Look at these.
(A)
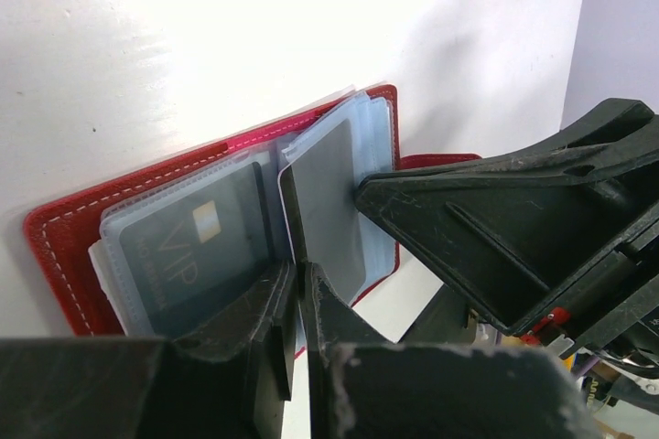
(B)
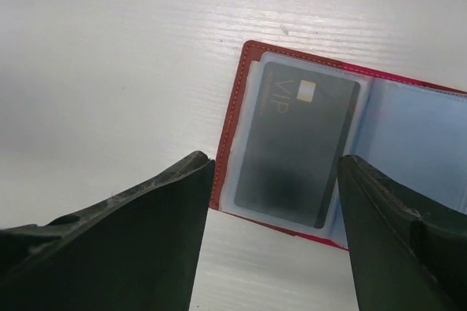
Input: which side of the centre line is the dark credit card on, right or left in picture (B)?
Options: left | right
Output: right
